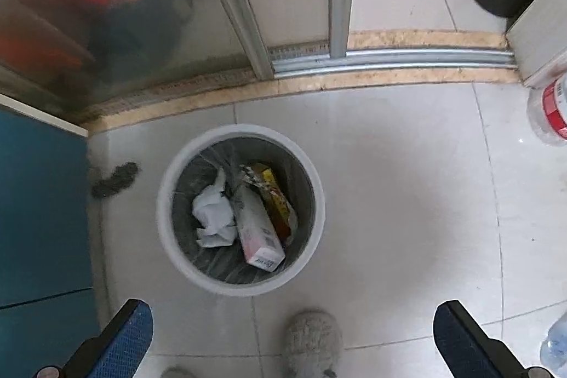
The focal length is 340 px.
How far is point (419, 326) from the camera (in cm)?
70.0
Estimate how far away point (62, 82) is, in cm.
62.7
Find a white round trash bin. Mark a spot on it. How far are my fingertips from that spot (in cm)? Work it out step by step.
Where the fingertips would meet: pixel (295, 299), depth ≈ 12.9 cm
White round trash bin: pixel (219, 270), depth ≈ 51.5 cm
Ahead = object depth − fingertip depth = 51.5 − 12.9 = 38.6 cm
Right of the fingertips ≈ -11.6 cm
Down from the fingertips ≈ 6.4 cm
Straight-line distance = √(ahead² + right² + down²) = √(38.6² + (-11.6)² + 6.4²) = 40.8 cm
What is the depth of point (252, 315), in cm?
73.2
